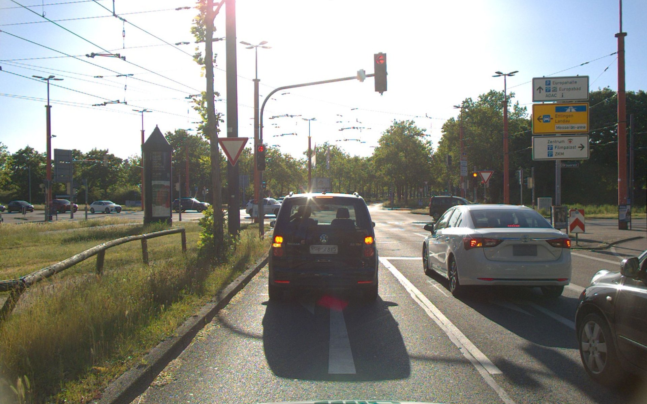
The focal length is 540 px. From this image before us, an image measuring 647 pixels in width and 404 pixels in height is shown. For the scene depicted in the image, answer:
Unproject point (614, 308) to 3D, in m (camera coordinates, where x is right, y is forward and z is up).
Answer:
(2.48, 4.72, -0.91)

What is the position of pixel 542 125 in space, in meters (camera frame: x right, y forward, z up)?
(8.81, 22.43, 2.89)

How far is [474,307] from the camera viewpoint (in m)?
7.96

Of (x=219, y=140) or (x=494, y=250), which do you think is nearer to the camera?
(x=494, y=250)

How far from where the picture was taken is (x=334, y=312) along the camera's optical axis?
7.52m

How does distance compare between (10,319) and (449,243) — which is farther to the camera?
(449,243)

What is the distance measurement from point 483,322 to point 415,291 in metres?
2.31

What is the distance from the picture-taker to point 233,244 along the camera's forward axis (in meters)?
13.5

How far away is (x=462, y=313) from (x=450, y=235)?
7.38 ft

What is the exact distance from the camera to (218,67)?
12393 millimetres

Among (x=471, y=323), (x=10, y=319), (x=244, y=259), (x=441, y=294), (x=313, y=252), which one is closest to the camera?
(x=10, y=319)

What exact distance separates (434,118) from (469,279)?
2724 centimetres

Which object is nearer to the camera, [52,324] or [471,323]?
[52,324]

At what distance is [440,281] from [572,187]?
68.0 m

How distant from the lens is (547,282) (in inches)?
318

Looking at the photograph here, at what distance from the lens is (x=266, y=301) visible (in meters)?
8.27

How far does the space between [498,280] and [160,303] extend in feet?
15.8

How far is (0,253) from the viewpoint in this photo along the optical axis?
1568cm

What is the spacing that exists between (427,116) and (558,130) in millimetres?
12793

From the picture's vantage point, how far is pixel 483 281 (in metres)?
8.20

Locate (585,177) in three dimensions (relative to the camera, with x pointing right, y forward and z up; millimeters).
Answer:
(31169, 66130, 2492)

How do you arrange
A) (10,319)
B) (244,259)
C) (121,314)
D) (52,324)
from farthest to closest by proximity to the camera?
(244,259) → (121,314) → (52,324) → (10,319)

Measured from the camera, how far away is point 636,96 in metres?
65.6
